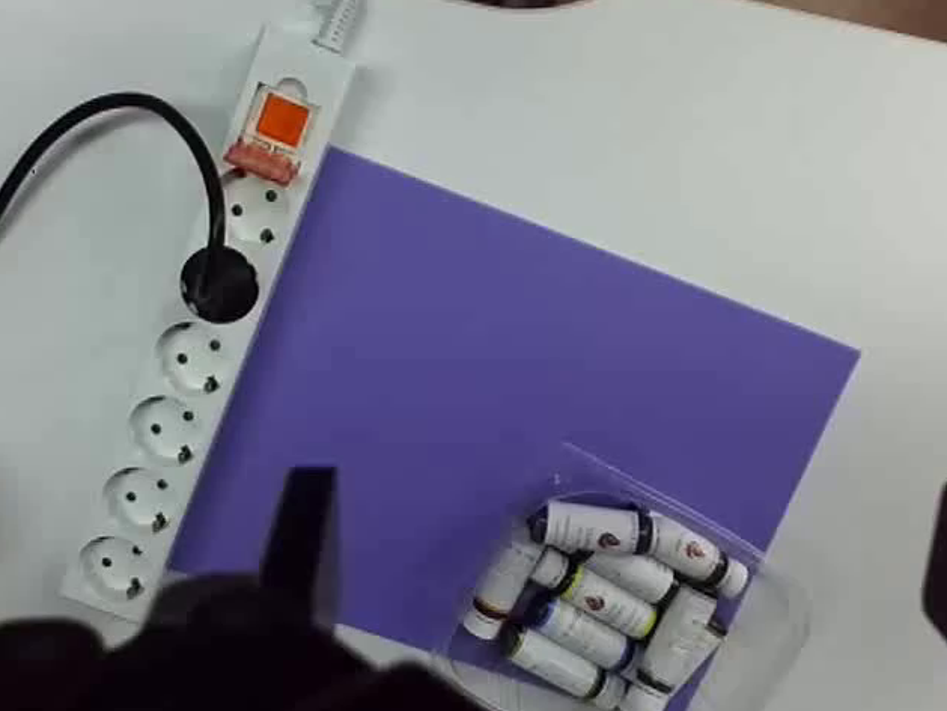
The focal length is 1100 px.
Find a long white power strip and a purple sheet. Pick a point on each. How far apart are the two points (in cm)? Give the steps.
Long white power strip: at (157, 452), depth ≈ 58.9 cm
Purple sheet: at (470, 342), depth ≈ 61.0 cm
Offset across the image ≈ 17.8 cm
Depth offset = 61.0 − 58.9 = 2.1 cm
Straight-line distance = √(offset across the image² + depth offset²) = √(17.8² + 2.1²) = 17.9 cm
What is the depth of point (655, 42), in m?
0.57
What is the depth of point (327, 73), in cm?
52.8
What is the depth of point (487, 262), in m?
0.60
